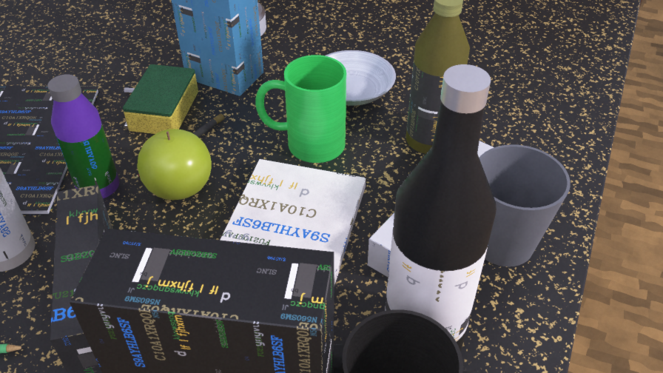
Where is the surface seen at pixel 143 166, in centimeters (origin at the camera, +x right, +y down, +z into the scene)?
(-20.3, -2.2, 73.2)

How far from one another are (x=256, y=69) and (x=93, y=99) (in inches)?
8.65

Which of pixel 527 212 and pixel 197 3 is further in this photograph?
pixel 197 3

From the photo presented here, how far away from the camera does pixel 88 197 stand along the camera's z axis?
25.65 inches

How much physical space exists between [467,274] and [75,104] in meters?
0.434

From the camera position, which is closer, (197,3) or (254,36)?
(197,3)

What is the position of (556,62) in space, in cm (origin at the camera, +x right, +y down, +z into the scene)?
(32.2, -17.7, 96.9)

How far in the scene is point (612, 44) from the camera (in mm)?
1001

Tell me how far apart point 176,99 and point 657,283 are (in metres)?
1.254

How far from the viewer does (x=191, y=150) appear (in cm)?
73.4

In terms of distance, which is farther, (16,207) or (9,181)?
(9,181)

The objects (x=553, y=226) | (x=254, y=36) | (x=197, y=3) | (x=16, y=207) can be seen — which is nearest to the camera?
(x=16, y=207)

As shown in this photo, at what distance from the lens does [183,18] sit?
867 mm

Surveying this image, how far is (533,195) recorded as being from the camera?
0.710 m

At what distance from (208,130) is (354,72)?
0.223 metres

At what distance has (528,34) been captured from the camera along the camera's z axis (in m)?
1.021

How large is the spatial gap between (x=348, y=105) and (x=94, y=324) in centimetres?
54.1

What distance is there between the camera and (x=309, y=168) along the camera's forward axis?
79.1 centimetres

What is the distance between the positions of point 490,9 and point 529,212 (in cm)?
54.3

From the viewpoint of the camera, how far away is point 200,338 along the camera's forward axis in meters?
0.418

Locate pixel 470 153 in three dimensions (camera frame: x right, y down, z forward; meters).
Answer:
(0.095, -0.022, 0.462)

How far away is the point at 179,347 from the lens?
1.408 feet

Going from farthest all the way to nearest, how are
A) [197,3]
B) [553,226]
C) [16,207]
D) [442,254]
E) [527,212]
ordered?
[197,3], [553,226], [16,207], [527,212], [442,254]
